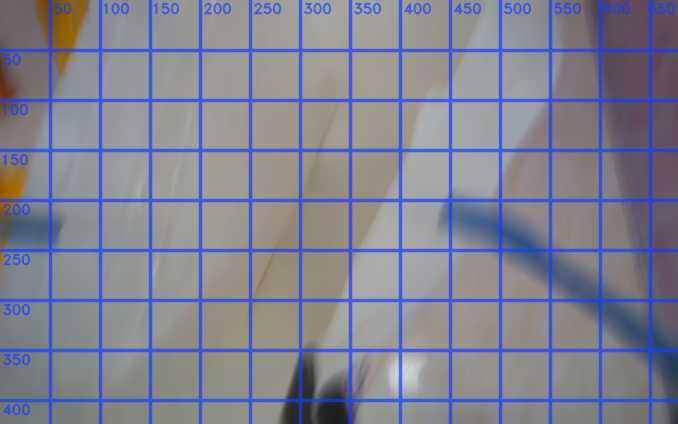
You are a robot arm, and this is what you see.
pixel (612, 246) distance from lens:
0.34 m.
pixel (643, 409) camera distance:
0.32 m.
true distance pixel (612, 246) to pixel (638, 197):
0.10 m.
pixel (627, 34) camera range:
0.39 m.
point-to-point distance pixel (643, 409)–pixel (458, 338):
0.19 m.
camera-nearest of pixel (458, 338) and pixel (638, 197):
Pixel (458, 338).
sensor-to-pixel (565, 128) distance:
0.35 m.
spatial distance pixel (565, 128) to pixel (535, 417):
0.30 m.
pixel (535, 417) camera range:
0.32 m.
